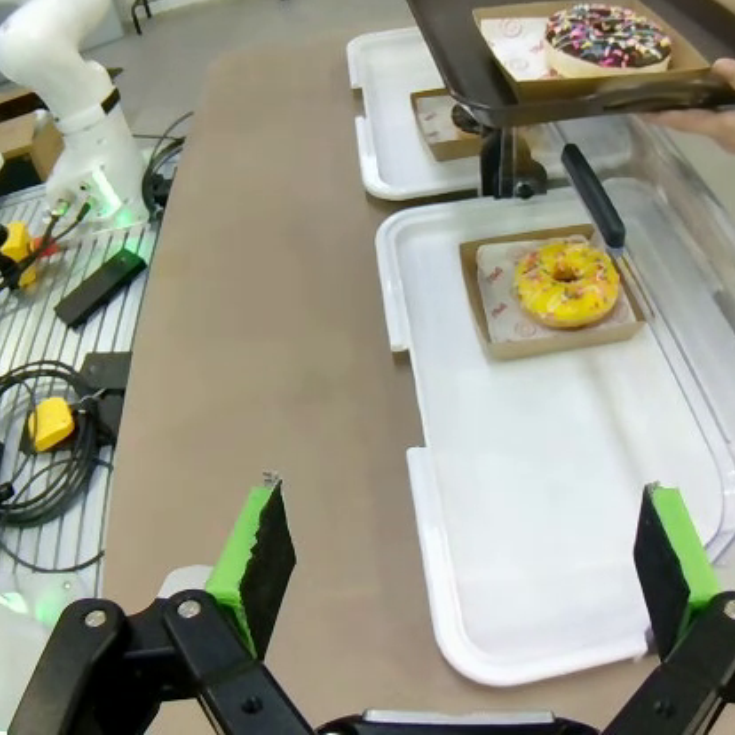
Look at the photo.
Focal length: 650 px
Using column numbers that increase to the right, is the column of the yellow plug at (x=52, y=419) the bigger number compared with the yellow donut?
(1) no
(2) yes
Answer: 1
Seen from the camera, does reaching the yellow donut from its right put the hand between the yellow plug and the yellow donut?
(1) no
(2) yes
Answer: 1
If the photo were a map with north at the top, would the yellow plug be south of the yellow donut?
(1) yes
(2) no
Answer: 1
